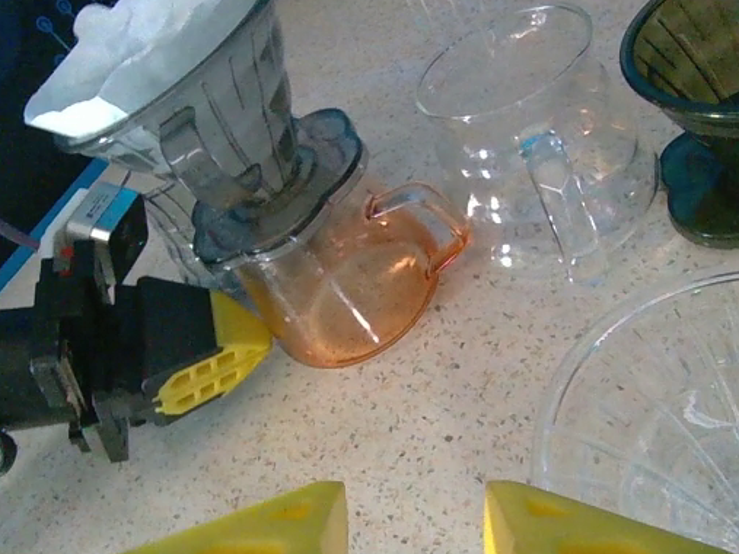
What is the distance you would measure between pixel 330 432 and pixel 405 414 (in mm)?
42

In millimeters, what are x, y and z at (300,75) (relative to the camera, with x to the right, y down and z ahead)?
(-68, -201, 581)

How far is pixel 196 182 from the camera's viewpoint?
0.225m

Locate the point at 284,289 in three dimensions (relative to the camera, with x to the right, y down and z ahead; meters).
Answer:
(-0.040, 0.006, 0.274)

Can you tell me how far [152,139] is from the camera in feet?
0.683

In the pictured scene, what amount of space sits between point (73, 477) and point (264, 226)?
23.3 centimetres

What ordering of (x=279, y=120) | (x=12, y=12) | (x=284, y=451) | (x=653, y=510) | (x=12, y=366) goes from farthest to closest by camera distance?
(x=12, y=12)
(x=284, y=451)
(x=12, y=366)
(x=279, y=120)
(x=653, y=510)

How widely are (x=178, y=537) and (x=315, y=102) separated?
0.493m

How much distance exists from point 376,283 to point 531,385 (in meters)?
0.089

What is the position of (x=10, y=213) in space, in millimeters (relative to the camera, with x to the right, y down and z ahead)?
(-421, -74, 697)

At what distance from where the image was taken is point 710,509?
182 mm

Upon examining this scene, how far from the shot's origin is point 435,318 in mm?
296

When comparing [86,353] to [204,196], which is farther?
[86,353]

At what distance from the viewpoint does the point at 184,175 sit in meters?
0.220

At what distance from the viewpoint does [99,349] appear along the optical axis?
0.864 ft

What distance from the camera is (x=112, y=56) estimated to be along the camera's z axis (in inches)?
8.35

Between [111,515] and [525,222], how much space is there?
0.925 ft

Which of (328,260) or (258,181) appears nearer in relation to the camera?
(258,181)

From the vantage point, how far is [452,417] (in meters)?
0.254

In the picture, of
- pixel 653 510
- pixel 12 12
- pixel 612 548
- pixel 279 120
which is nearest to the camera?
pixel 612 548

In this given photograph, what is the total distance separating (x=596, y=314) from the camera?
0.250 m

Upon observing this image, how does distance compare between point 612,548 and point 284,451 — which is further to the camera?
point 284,451

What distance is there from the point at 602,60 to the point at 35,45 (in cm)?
66.6
